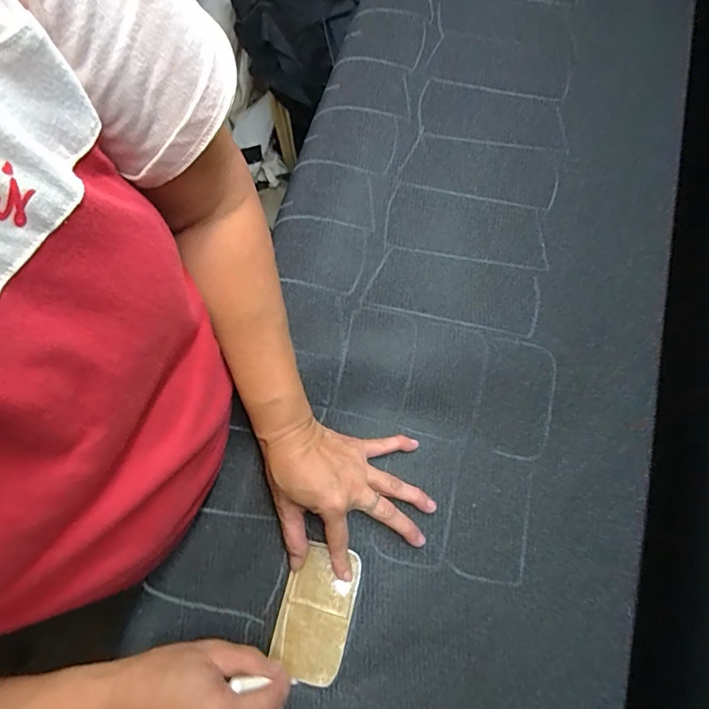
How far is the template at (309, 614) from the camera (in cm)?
38.1
